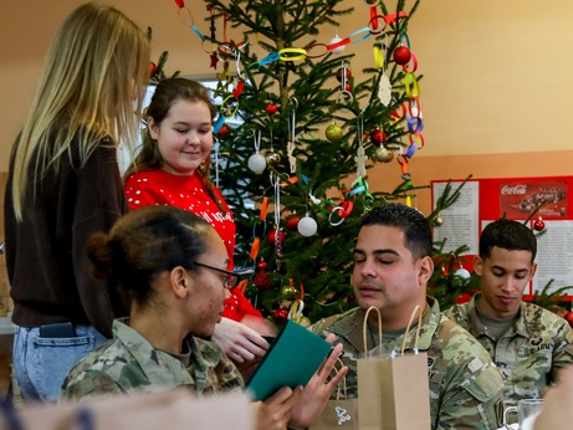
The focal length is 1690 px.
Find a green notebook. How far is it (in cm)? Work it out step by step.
Pixel: (288, 361)
Opposite edges: (252, 393), (317, 334)
Size in pixels = √((317 - 252)² + (393 - 334)²) = 88 px
Physical size ≈ 15.7 cm
Depth = focal length · physical size / size in pixels = 1690 · 15.7 / 88 = 301.5 cm
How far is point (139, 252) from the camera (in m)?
3.148
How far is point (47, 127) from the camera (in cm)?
340.4
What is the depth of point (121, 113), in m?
3.550
